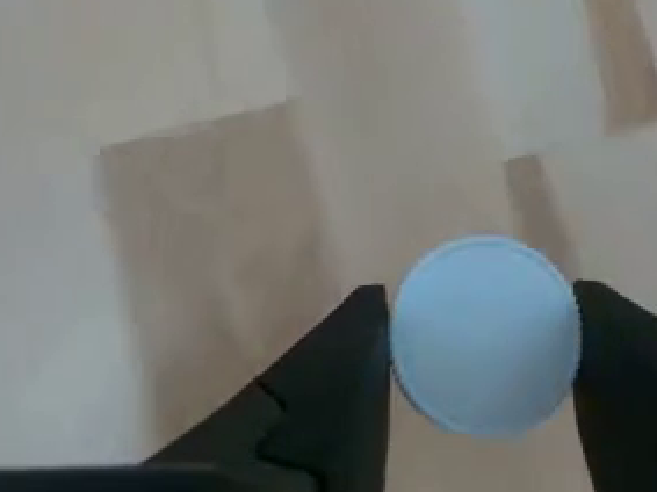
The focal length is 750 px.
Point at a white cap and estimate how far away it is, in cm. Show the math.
Location: (486, 326)
Opposite edges: (485, 237), (485, 435)
Size in the image = 435 − 237 = 198 px
Real size ≈ 2.5 cm
Depth = focal length × real size / size in the image = 750 × 2.5 / 198 = 9.5 cm
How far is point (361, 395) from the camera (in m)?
0.076
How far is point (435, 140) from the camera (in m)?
0.175
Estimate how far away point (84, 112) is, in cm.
16.9
